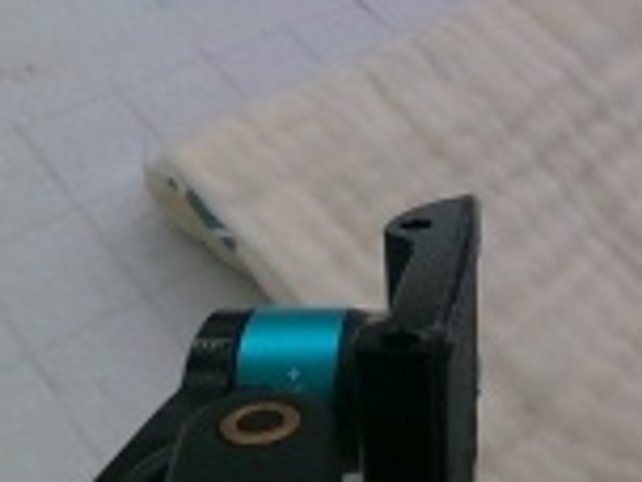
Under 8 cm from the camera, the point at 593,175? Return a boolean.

False

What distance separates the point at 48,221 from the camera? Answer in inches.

6.9 in.

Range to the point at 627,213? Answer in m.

0.177 m.

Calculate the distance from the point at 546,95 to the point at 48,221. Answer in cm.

10.4 cm.

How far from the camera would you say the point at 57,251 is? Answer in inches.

6.7 in.

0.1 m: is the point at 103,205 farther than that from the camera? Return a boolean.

True

